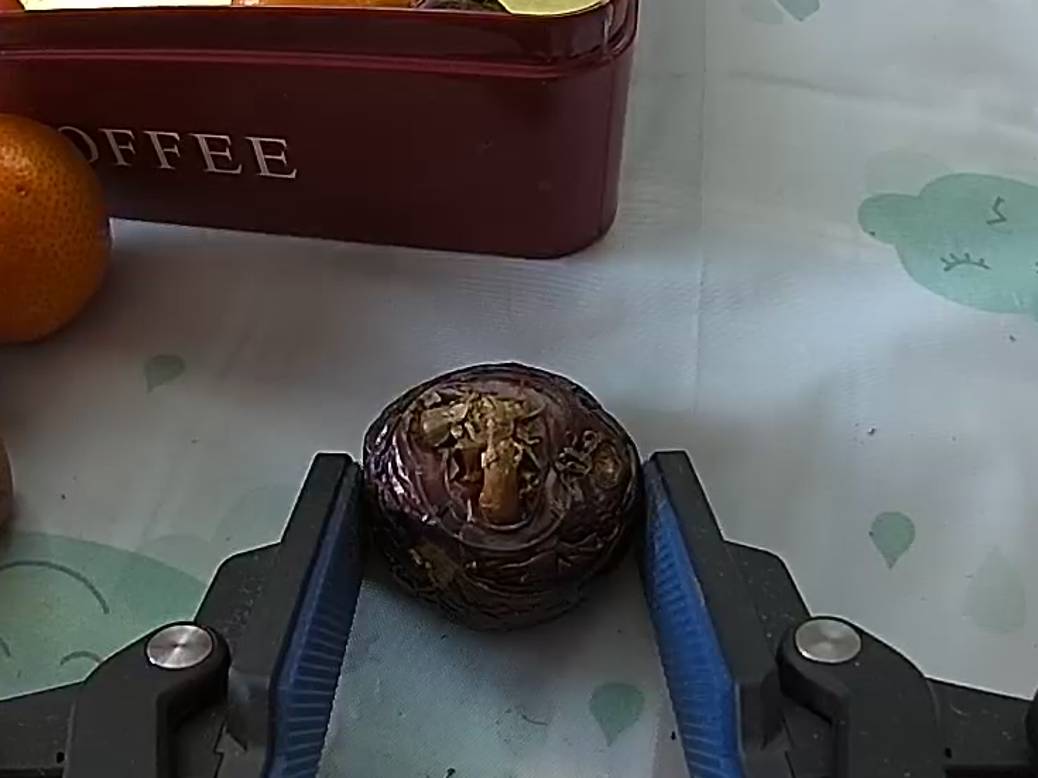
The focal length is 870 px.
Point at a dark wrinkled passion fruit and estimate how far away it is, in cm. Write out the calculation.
Pixel: (499, 476)
Edge pixels: (401, 585), (591, 395)
Size in pixels = sqrt((591 - 401)^2 + (585 - 395)^2) = 269 px
Actual size ≈ 3.6 cm
Depth = focal length * actual size / size in pixels = 870 * 3.6 / 269 = 11.6 cm
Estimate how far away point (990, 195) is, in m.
0.167
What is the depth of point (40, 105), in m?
0.143
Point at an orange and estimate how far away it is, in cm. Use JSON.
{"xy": [4, 235], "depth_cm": 12.8}
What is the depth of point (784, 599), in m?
0.086
